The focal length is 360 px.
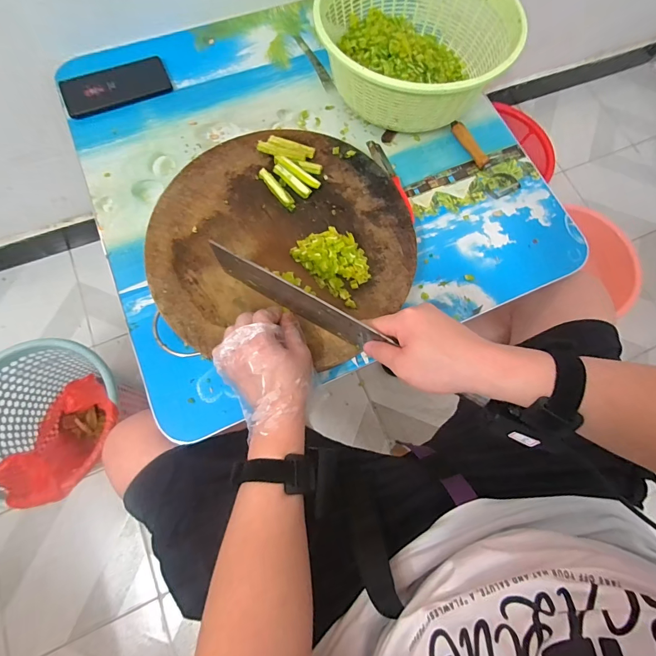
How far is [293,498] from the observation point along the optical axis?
13.73 inches

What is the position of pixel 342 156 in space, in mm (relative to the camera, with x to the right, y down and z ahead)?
(22, -245, 505)

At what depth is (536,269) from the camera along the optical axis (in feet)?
1.736

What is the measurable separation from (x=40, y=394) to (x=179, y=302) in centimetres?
56.7

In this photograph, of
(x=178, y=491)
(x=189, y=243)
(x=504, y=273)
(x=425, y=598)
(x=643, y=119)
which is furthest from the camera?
(x=643, y=119)

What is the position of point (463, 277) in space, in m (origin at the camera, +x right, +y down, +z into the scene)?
(0.196, -0.075, 0.519)

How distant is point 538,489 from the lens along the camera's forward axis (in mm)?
394

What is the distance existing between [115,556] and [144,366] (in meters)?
0.618

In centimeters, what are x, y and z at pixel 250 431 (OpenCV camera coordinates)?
(-7.9, 10.5, 38.3)

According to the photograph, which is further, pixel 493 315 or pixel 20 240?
pixel 20 240

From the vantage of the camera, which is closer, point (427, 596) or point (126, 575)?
point (427, 596)

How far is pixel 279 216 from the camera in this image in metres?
0.481

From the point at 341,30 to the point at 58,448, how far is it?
1.012m

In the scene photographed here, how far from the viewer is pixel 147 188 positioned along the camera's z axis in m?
0.536

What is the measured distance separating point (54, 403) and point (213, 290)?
0.636 meters

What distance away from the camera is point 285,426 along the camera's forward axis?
1.215 ft

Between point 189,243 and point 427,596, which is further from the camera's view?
point 189,243

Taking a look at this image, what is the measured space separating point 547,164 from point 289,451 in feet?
3.493

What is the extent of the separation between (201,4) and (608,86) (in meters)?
1.307

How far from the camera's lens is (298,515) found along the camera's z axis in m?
0.346

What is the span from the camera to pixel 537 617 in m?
0.257

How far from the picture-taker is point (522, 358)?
296 millimetres

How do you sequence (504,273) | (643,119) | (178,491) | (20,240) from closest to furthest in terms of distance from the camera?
(178,491), (504,273), (20,240), (643,119)
